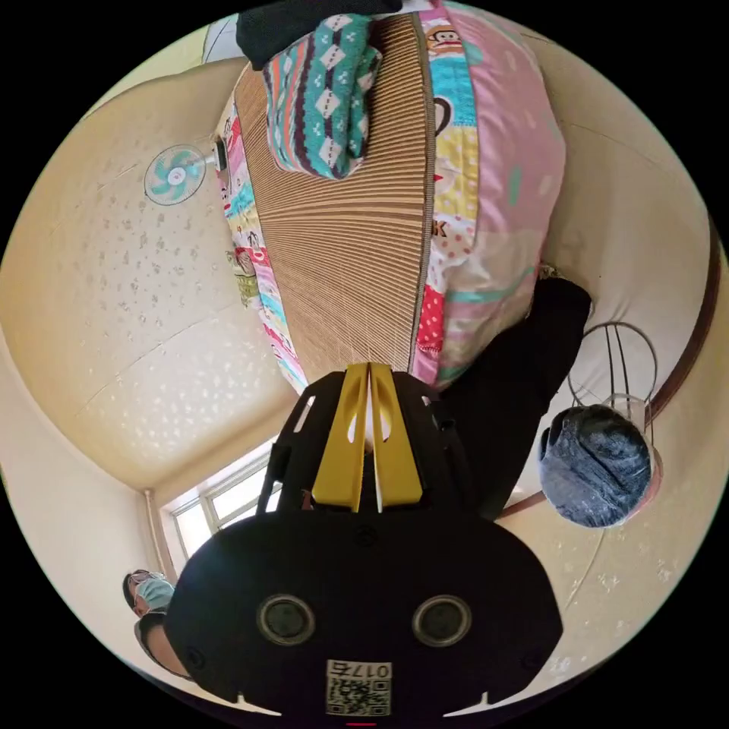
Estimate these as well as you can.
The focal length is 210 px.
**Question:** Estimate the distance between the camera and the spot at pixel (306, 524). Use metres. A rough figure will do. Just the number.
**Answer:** 0.05

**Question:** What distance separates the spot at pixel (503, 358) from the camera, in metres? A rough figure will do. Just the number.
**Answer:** 0.30

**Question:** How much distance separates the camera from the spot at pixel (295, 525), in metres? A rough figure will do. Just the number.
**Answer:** 0.05

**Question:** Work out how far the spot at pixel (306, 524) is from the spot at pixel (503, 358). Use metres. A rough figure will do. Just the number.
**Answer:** 0.35

